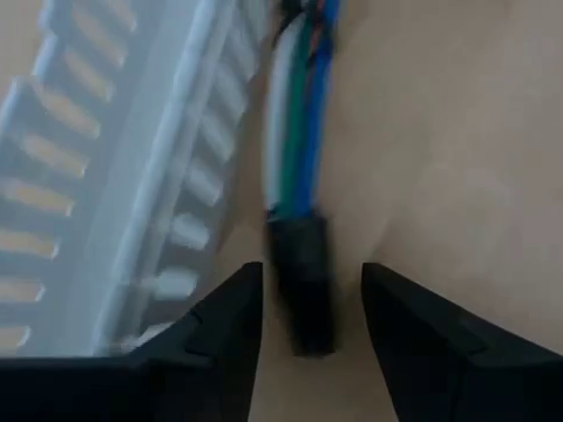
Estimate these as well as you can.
1. Measure the straight-line distance from pixel (x=406, y=236) to pixel (x=351, y=69). Use inches. Round it. Number only.
2
2. Measure the straight-line distance from pixel (x=389, y=210) to pixel (x=526, y=27). Use inches. Round it. Number only.
3
3. Measure the straight-line distance from pixel (x=454, y=62) to pixel (x=233, y=393). Use inches. Round it. Number only.
5
4. Please report the distance between the lens and pixel (x=406, y=236). Use inches. Round it. Number only.
4
5. Tell me if pixel (x=454, y=62) is beyond 8 inches from the camera.
no
6. depth from camera for pixel (x=526, y=27)
Use inches. Round it. Number only.
5
